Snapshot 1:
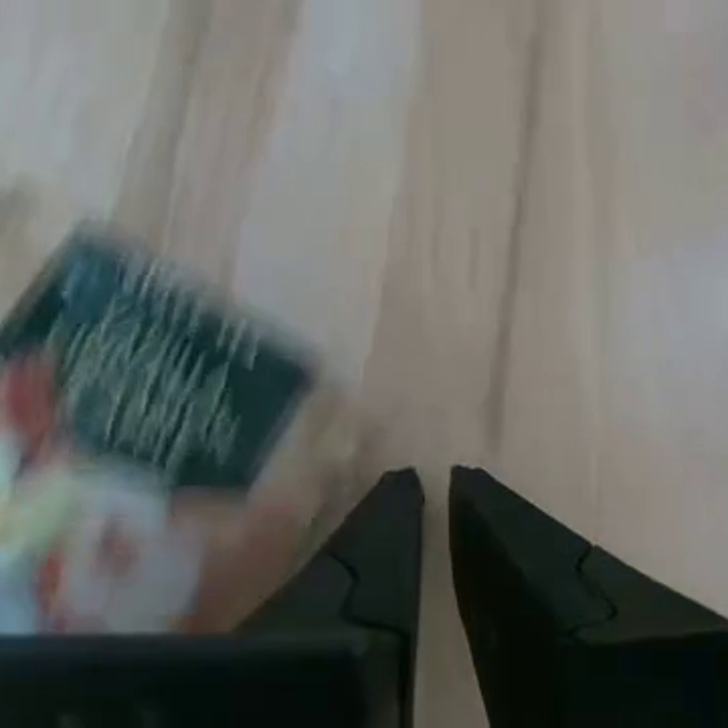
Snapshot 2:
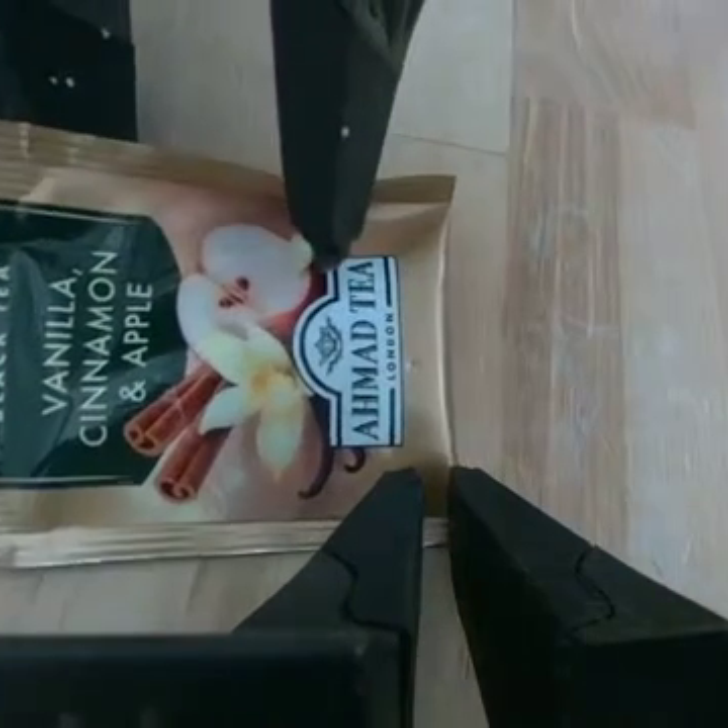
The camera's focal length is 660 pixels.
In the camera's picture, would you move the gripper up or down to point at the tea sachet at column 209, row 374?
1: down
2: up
2

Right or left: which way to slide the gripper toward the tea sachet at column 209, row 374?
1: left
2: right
1

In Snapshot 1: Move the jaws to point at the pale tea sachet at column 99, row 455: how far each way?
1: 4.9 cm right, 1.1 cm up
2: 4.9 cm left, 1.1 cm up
2

